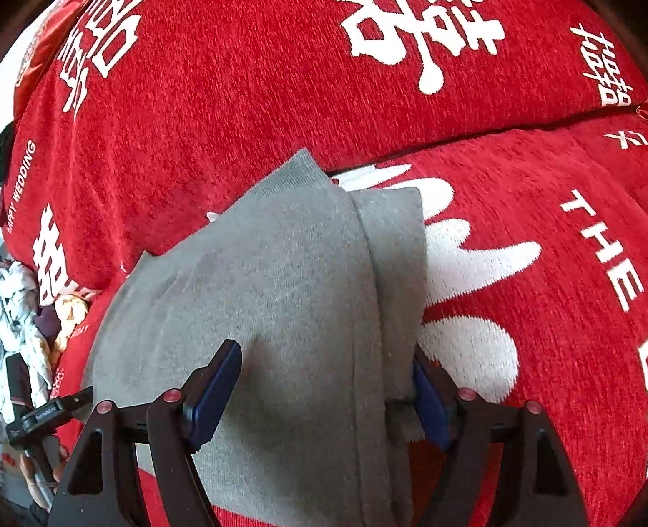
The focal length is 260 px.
Q: Point <179, 233> vs the red cover @ <240, 97>, which is nearer the lens?
A: The red cover @ <240, 97>.
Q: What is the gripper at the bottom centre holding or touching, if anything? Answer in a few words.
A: A folded grey garment
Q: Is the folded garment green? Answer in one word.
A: No
Q: Quick one: depth of point <330, 120> (cm)?
A: 21.7 centimetres.
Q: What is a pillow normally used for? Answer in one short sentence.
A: It is used to support the head while resting or sleeping.
